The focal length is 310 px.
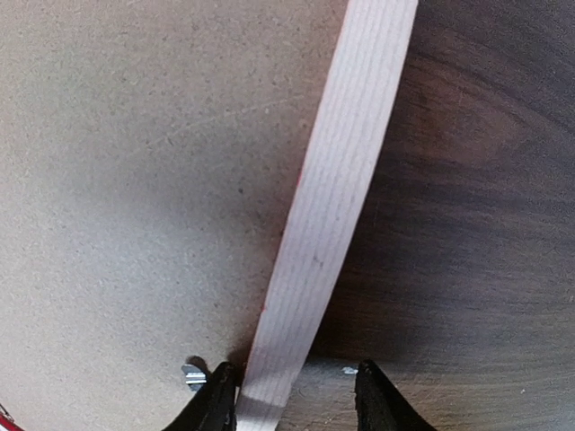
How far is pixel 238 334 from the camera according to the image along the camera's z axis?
0.317ft

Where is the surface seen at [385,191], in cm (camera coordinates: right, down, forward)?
(2.7, -0.6, 8.5)

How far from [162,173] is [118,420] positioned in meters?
0.133

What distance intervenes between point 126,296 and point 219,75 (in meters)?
0.080

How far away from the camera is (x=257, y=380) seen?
3.42 inches

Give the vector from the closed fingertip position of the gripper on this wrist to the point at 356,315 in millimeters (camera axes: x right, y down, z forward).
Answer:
(19, -21, 3)

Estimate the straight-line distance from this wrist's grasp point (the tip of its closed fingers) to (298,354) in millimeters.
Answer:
16

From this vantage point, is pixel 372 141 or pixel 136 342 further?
pixel 136 342

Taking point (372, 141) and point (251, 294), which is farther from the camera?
point (251, 294)

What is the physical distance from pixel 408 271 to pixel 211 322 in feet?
0.219

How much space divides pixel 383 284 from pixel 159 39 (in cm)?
10.3

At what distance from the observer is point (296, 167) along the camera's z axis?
83 millimetres

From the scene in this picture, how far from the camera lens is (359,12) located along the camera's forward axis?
64 mm

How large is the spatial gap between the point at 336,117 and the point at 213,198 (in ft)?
0.136

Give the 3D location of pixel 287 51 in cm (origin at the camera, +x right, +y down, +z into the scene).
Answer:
(-0.1, -4.5, 7.6)

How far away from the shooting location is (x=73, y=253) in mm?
92

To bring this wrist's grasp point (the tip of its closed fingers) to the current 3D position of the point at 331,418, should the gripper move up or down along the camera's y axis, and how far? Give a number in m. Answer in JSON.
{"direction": "down", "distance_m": 0.032}

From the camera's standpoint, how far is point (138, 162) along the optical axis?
84mm

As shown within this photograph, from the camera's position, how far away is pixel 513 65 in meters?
0.074

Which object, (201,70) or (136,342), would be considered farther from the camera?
(136,342)

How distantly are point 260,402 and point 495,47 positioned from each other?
0.464 ft

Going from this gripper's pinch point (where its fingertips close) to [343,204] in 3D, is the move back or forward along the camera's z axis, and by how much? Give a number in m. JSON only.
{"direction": "back", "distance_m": 0.019}

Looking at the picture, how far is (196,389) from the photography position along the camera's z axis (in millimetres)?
104

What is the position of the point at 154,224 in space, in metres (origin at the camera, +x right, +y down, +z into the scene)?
(-0.043, 0.003, 0.088)

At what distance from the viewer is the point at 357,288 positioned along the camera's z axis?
92mm
